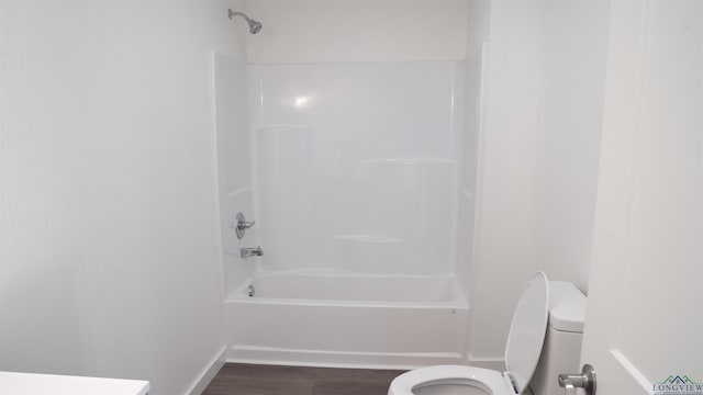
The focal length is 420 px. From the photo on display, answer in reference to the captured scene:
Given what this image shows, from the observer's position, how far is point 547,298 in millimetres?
1422

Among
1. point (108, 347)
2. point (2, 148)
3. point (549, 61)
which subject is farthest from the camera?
point (549, 61)

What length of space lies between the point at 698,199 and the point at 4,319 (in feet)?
4.98

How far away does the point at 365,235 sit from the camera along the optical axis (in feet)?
10.6

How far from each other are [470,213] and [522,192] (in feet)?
1.07

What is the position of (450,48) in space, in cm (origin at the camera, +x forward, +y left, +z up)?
(301, -71, 106)

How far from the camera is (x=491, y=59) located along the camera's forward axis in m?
2.30

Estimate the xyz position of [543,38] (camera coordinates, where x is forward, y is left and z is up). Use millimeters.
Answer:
(2246, -1015, 840)

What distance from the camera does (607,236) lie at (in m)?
0.79

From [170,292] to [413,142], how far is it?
6.28 feet

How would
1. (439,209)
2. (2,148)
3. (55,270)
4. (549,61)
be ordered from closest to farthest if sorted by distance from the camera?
(2,148) → (55,270) → (549,61) → (439,209)

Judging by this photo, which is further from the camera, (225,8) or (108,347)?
(225,8)

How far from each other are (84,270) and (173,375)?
87 centimetres

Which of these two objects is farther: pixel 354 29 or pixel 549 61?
pixel 354 29

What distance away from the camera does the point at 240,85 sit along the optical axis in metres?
2.95

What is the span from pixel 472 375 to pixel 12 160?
5.61 feet

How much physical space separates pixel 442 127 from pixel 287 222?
4.44 ft

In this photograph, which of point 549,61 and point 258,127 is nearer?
point 549,61

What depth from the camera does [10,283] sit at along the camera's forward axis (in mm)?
1133

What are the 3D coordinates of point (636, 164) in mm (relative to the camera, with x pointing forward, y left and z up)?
(710, -477, 56)

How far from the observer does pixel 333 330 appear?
264 centimetres

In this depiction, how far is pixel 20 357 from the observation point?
118 cm

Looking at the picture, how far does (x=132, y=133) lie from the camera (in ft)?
5.58
